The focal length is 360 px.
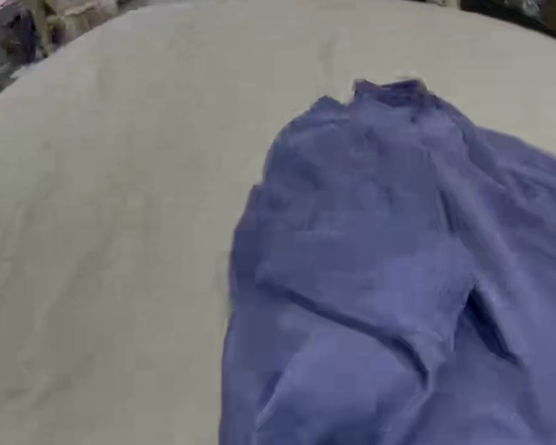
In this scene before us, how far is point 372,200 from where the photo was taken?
221 millimetres

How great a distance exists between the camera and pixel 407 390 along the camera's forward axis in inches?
5.17

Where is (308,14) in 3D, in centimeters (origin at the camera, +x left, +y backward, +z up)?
(-4.7, -57.2, 36.9)

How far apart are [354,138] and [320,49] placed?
20.3 cm

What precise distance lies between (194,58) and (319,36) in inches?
6.61

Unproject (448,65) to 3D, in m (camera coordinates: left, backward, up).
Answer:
(-0.200, -0.388, 0.203)

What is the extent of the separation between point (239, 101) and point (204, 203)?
0.446 ft

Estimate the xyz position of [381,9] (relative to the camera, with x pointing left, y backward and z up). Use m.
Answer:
(-0.195, -0.635, 0.442)

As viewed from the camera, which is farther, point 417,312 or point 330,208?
point 330,208

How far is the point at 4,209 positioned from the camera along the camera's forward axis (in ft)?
0.812

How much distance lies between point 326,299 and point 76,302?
134mm

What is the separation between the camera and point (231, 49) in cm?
43.4

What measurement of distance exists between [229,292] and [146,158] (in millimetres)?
144

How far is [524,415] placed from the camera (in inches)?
4.85

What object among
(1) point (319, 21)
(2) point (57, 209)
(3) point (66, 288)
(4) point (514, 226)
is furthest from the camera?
(1) point (319, 21)

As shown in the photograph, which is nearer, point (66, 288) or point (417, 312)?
point (417, 312)

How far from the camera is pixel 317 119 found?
296 millimetres

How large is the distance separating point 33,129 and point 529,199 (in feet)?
1.599

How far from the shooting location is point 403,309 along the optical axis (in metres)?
0.155

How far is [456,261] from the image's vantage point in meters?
0.175

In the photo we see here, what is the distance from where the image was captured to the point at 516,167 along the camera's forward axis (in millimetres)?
250

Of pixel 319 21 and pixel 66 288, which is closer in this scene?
pixel 66 288

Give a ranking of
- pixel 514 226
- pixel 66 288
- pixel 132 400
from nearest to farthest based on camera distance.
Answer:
pixel 132 400 → pixel 66 288 → pixel 514 226
